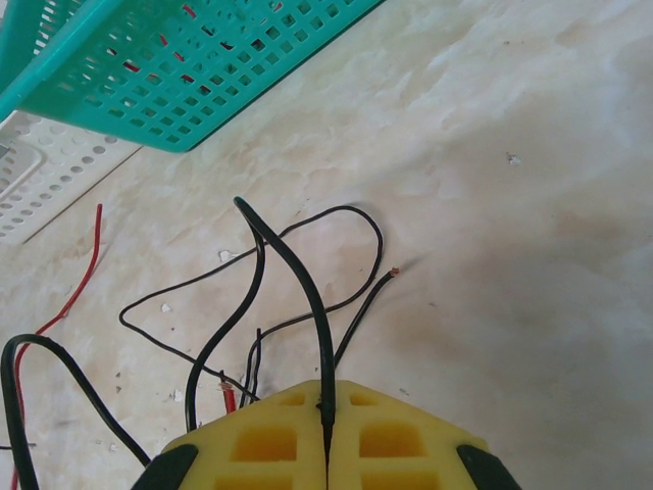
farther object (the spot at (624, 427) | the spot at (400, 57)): the spot at (400, 57)
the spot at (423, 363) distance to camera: 148 millimeters
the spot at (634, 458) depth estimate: 109 millimeters
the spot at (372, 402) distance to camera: 78 millimeters
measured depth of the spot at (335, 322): 174 millimeters
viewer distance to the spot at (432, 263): 159 millimeters
